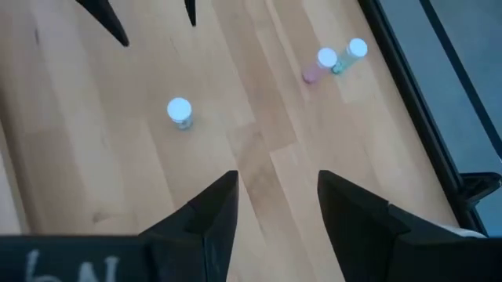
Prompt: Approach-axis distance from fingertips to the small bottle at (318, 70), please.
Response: approx. 25.8 cm

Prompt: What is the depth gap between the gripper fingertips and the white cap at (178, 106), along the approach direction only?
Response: approx. 18.3 cm

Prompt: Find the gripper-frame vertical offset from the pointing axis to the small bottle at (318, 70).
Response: up by 2.5 cm

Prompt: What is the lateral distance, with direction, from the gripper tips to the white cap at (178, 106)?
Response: left by 9.2 cm

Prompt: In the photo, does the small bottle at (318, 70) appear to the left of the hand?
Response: no

